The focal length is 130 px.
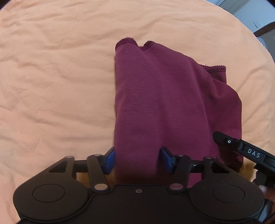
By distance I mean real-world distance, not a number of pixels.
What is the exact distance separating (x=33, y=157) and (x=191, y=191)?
7.78 inches

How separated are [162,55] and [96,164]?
161 mm

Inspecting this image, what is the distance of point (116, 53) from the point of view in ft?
0.544

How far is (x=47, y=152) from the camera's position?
14.3cm

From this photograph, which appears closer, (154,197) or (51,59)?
(154,197)

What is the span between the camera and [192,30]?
251 millimetres

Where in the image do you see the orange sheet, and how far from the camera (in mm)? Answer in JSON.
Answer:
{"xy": [51, 77], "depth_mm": 156}

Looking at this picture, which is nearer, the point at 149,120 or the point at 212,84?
the point at 149,120

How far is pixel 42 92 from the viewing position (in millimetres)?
149

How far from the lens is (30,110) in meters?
0.140

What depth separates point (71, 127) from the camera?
15.9 cm

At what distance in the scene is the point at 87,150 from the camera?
0.161 meters

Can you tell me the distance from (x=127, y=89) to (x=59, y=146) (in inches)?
4.70

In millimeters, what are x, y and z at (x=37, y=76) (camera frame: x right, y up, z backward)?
(-160, 66, -148)

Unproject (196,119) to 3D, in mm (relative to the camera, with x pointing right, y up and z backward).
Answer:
(75, -1, -156)

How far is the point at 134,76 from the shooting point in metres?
0.145

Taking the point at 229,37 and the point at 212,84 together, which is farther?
the point at 229,37

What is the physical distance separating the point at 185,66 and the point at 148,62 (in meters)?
0.054
